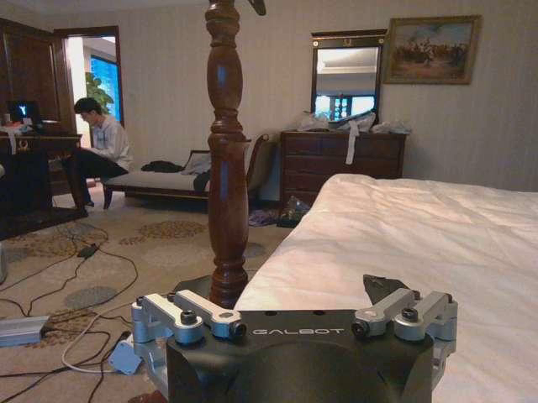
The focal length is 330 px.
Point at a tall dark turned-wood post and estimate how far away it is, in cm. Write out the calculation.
Location: (229, 201)
Endpoints: (211, 154), (244, 153)
Span in pixels = sqrt((244 - 211)^2 + (154 - 153)^2) = 33 px
True span ≈ 7.5 cm
Depth = focal length * true span / span in pixels = 330 * 7.5 / 33 = 75.0 cm
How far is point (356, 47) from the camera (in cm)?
334.3
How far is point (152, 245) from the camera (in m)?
2.497
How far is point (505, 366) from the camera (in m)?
0.319
